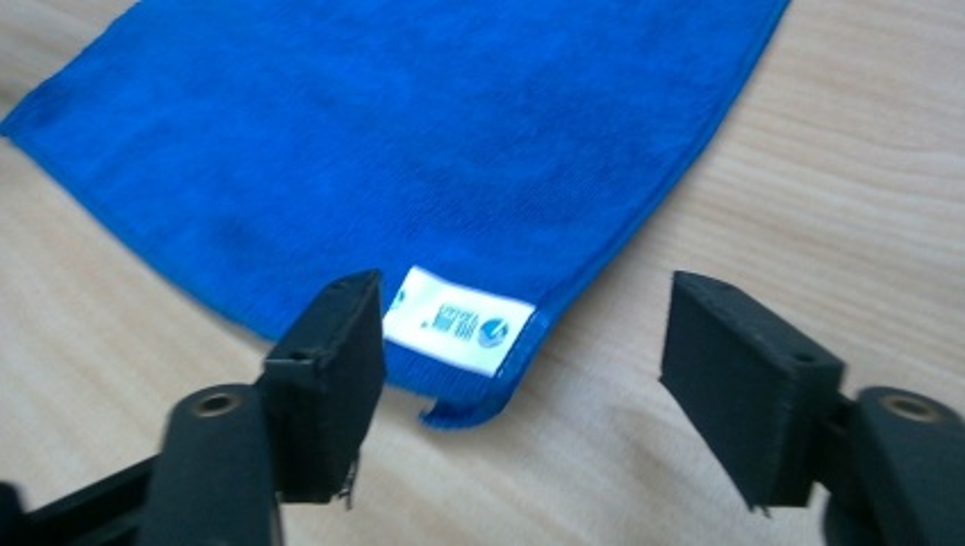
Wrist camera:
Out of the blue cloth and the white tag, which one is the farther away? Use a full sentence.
Of the blue cloth and the white tag, the one with the larger depth is the blue cloth.
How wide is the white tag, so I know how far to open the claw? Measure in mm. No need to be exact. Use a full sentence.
The width across the white tag works out to 21 mm.
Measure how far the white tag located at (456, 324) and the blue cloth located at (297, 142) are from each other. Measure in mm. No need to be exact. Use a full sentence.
The blue cloth located at (297, 142) lies at a distance from the white tag located at (456, 324) of about 127 mm.
